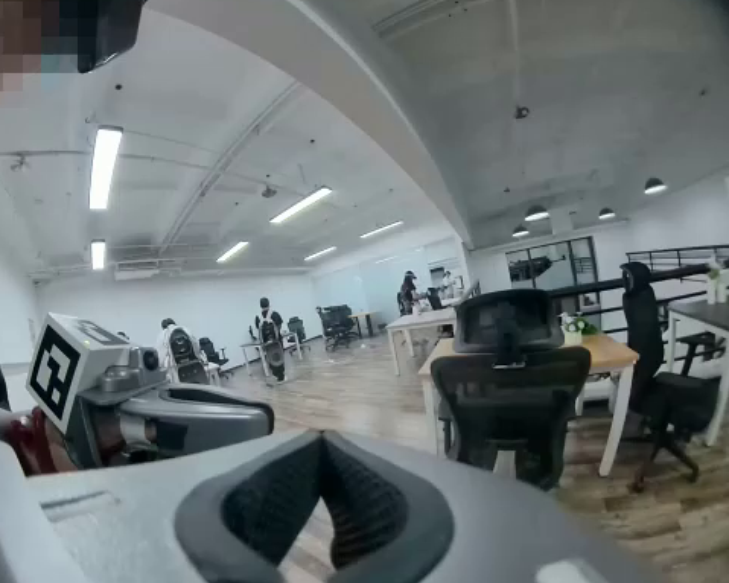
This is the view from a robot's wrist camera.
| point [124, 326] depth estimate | 3.43 m |
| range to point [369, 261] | 6.58 m |
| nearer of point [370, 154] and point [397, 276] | point [370, 154] |
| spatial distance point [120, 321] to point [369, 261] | 6.56 m |
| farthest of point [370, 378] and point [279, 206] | point [279, 206] |
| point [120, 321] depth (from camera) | 3.40 m |
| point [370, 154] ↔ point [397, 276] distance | 3.47 m |
